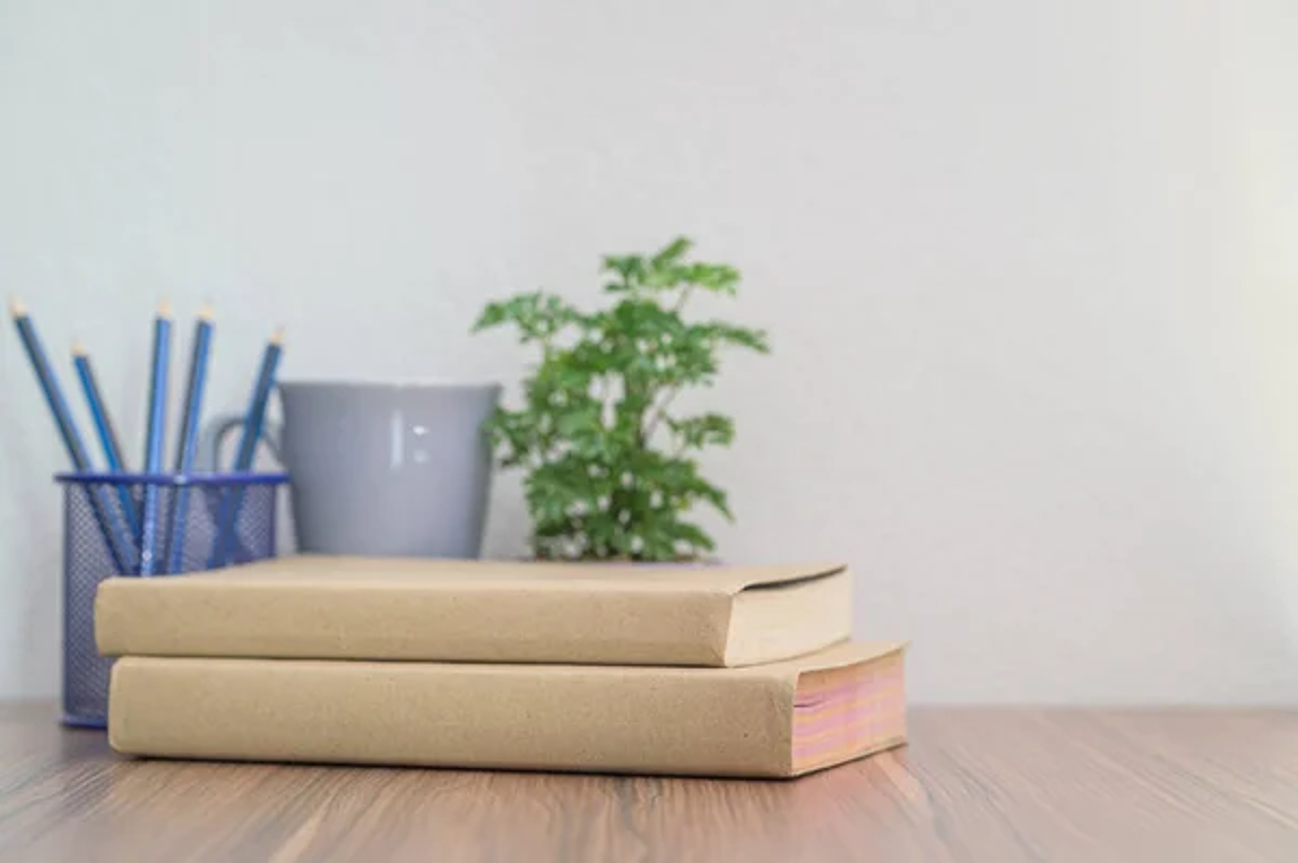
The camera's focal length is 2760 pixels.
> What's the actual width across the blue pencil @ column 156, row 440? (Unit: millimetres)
Just about 7 mm.
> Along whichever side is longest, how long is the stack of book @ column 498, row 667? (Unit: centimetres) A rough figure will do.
Roughly 25 cm.
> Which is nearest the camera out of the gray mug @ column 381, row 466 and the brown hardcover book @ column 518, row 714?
The brown hardcover book sits closer.
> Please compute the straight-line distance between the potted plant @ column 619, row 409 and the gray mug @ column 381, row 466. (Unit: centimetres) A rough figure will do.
Around 9 cm, point to point.
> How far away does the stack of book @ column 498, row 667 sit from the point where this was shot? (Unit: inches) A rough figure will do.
34 in, roughly.
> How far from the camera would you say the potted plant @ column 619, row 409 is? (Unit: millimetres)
982 mm.
